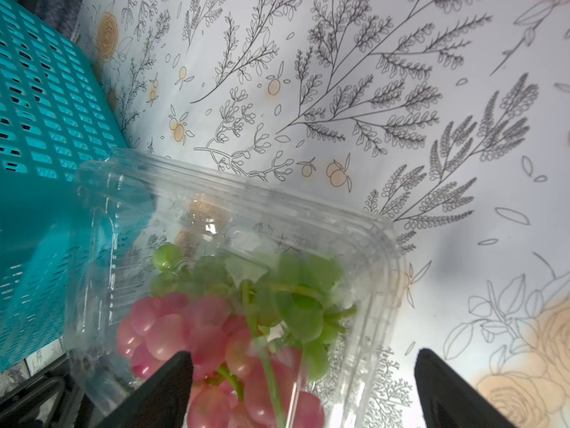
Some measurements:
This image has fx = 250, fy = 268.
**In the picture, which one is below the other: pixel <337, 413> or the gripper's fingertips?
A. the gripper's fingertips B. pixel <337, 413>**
B

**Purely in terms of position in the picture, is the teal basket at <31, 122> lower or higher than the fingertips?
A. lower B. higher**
B

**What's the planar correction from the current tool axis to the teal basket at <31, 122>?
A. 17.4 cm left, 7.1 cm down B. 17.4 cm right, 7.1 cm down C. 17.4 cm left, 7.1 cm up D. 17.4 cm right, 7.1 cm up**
C

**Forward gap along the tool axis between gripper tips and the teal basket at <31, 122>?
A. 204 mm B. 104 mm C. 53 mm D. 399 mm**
B

